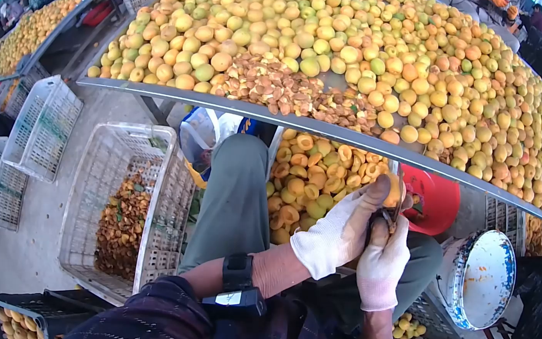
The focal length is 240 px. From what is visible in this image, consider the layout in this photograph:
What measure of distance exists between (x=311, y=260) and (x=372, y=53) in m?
0.53

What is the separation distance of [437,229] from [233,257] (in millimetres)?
772

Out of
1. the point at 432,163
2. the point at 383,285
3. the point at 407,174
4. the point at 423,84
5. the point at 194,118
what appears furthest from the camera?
the point at 407,174

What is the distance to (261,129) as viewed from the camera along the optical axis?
83.7 centimetres

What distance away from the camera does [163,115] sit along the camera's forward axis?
0.83 m

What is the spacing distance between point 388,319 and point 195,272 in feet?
0.86

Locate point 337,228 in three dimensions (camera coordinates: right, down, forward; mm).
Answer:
(74, 66, 251)

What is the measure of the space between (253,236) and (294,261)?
0.679 ft

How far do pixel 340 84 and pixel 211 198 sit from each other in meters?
0.43

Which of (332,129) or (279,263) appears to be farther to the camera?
(332,129)

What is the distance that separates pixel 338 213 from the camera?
264mm

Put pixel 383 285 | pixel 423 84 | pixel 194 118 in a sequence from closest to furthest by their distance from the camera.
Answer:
pixel 383 285, pixel 423 84, pixel 194 118

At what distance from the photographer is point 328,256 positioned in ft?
0.82

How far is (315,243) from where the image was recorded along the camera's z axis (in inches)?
9.98

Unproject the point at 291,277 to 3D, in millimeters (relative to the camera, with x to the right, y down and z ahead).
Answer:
(24, 128, 260)

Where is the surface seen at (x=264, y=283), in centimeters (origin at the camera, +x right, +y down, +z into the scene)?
(-0.9, 13.5, 25.8)

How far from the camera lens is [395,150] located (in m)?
0.42

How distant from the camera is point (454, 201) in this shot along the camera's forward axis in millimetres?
746

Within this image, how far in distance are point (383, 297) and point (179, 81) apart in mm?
550

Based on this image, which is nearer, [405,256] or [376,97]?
[405,256]

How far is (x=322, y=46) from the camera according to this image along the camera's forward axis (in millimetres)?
522

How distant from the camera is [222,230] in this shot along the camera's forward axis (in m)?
0.41

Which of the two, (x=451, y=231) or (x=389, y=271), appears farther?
(x=451, y=231)
